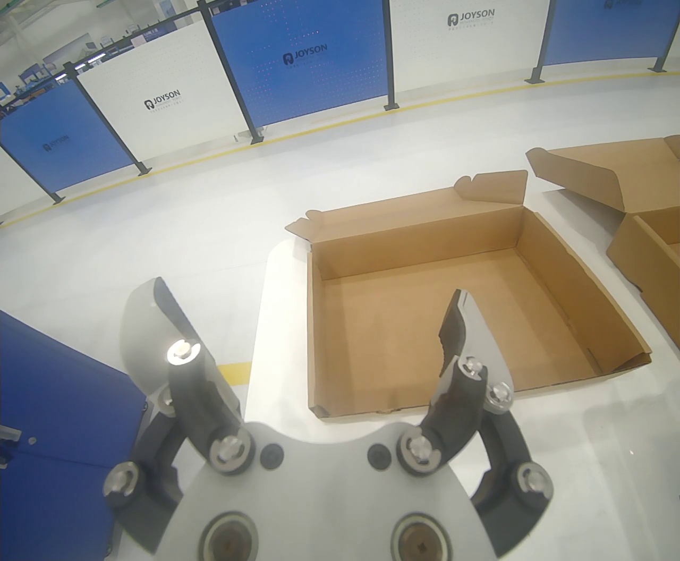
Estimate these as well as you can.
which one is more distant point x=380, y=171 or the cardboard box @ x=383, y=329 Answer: point x=380, y=171
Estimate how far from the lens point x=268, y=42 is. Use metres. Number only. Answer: 2.19
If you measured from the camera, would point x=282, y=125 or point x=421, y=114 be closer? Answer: point x=421, y=114
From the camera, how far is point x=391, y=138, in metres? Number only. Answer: 2.28
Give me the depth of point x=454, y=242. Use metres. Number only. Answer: 0.38
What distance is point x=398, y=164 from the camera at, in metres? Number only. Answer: 1.98
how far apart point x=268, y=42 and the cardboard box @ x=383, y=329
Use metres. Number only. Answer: 2.97
